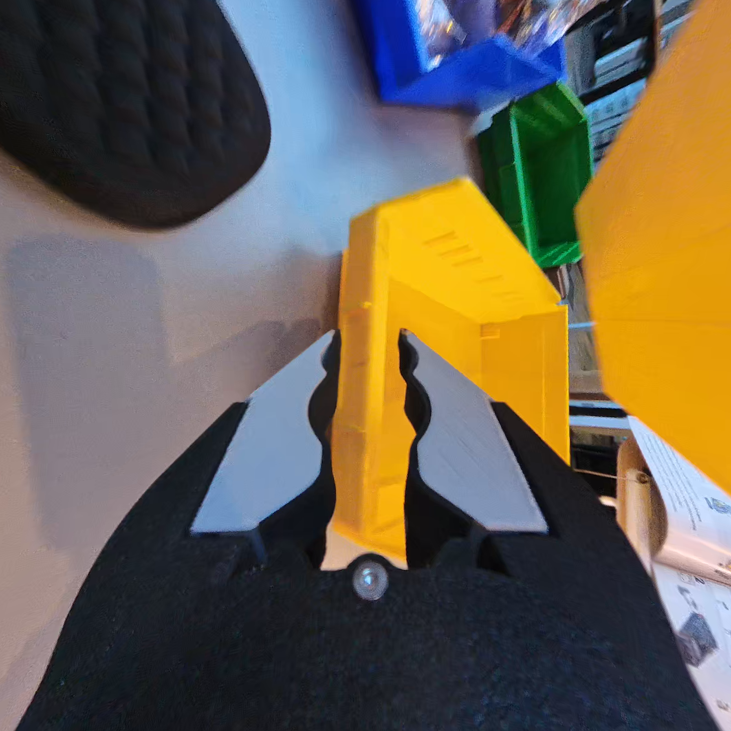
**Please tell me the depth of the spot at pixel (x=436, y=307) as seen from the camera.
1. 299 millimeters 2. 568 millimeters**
1. 299 millimeters

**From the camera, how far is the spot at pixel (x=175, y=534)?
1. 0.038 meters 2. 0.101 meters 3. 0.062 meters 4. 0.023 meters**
3. 0.062 meters

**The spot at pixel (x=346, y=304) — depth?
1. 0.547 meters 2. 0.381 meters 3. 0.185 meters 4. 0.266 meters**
3. 0.185 meters

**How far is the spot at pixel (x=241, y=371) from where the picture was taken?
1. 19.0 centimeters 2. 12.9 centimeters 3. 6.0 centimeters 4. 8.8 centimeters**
1. 19.0 centimeters

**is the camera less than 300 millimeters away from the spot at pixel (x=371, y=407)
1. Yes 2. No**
1. Yes

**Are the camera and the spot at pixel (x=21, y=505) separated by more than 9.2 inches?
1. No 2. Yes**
1. No

